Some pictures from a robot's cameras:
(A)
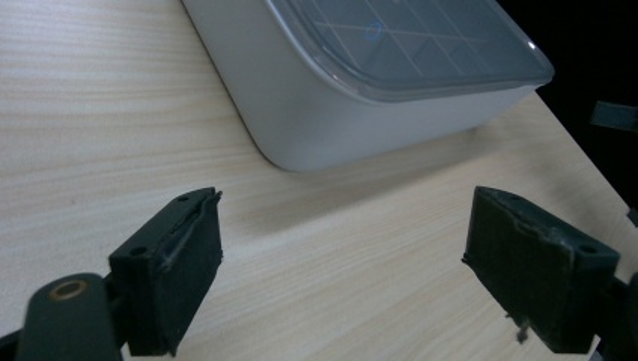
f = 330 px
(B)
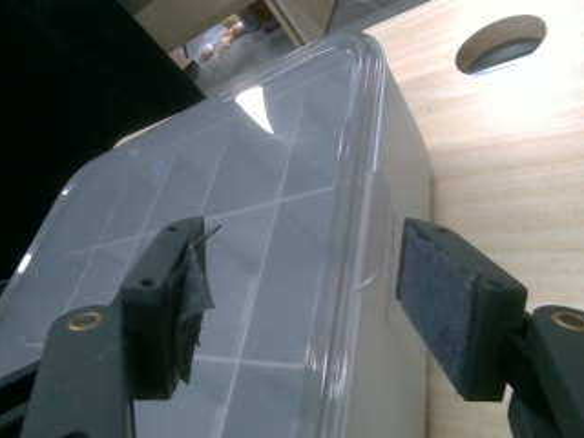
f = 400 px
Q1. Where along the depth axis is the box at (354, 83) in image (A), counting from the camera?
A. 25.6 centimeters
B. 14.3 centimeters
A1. B

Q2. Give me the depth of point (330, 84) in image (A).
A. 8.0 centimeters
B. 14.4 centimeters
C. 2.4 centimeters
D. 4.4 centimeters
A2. B

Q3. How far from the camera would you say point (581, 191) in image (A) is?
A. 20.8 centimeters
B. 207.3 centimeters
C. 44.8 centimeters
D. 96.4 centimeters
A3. C

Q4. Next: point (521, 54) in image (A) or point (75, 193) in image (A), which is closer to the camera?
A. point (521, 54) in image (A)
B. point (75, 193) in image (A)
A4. B

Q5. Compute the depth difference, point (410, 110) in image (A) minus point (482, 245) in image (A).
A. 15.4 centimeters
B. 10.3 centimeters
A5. B

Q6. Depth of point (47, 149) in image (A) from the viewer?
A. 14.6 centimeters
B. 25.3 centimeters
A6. A

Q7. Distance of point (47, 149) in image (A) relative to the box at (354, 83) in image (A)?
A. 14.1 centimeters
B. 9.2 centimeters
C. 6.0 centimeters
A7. A

